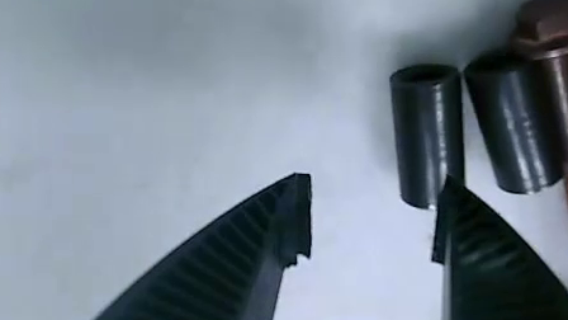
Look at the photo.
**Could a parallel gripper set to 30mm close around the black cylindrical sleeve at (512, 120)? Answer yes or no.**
Yes

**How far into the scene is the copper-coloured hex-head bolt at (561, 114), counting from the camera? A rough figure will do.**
14cm

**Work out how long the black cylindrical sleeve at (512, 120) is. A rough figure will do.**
4cm

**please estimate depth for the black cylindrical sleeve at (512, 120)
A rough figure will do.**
14cm

